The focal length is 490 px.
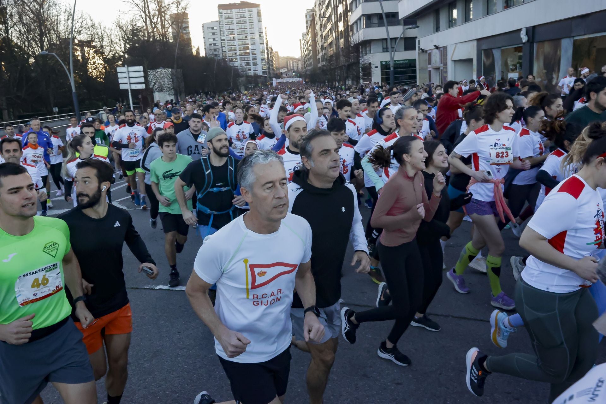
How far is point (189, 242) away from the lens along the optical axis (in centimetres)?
819

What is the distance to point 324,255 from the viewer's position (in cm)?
331

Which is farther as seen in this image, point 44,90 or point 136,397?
point 44,90

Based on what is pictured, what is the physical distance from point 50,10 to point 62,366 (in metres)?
48.5

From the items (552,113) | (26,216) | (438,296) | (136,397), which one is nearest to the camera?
(26,216)

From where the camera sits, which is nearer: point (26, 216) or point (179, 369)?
point (26, 216)

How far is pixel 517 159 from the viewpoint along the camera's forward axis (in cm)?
567

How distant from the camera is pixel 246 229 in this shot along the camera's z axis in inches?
99.7

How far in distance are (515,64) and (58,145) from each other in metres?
23.4

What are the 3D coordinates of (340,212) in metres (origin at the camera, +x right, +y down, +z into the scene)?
(0.26, 0.07, 3.37)

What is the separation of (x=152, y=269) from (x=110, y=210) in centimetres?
53

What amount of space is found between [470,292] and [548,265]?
2728mm

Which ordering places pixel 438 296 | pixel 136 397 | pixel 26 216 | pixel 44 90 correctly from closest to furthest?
1. pixel 26 216
2. pixel 136 397
3. pixel 438 296
4. pixel 44 90

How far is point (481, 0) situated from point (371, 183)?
2819 cm

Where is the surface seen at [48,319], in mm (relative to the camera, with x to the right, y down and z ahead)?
(-1471, 682, 2828)

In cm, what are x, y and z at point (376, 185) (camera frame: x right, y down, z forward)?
(85, -19, 567)

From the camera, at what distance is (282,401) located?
2.78m

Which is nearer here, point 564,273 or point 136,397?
point 564,273

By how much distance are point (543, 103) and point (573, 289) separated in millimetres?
4790

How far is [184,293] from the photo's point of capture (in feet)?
19.6

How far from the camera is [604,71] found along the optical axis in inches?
464

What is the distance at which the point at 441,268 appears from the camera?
173 inches

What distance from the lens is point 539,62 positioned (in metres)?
24.0
